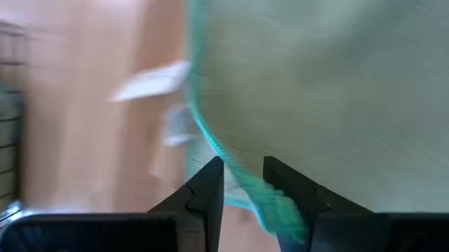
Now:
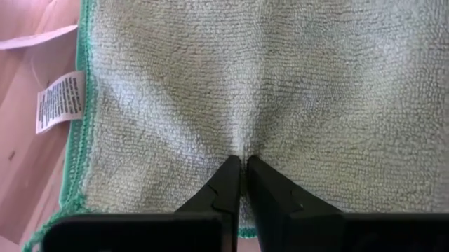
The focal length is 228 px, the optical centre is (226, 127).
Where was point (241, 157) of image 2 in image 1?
moved
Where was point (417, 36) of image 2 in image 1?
out of view
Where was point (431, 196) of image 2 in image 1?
out of view
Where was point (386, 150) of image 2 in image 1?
out of view
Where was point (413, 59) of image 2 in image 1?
out of view
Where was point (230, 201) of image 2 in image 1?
on the gripper
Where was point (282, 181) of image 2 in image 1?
on the gripper
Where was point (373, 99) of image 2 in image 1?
out of view
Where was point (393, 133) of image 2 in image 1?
out of view
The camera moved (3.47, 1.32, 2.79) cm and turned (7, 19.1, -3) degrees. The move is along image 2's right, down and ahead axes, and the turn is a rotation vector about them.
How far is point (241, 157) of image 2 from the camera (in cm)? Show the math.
Same point in image 1: it moved, so can't triangulate
Depth by eye: about 10.4 cm
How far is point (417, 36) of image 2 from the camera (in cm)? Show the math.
Same point in image 1: out of view, so can't triangulate
Depth by eye: about 9.9 cm
